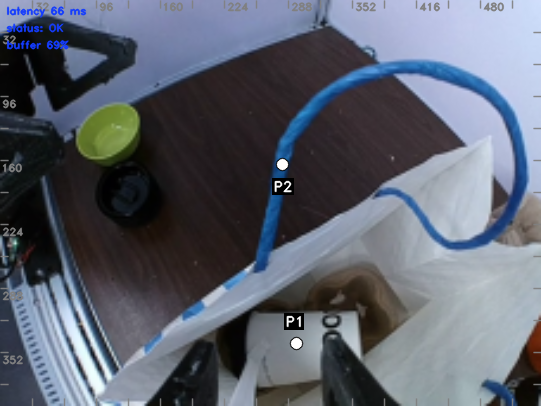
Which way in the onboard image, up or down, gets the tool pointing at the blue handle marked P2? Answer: The gripper should go up.
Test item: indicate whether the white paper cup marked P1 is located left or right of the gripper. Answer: Going by the photo, right.
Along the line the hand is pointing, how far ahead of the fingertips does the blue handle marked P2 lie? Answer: The blue handle marked P2 is 0.030 m ahead.
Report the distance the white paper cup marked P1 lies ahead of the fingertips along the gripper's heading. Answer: 0.118 m.
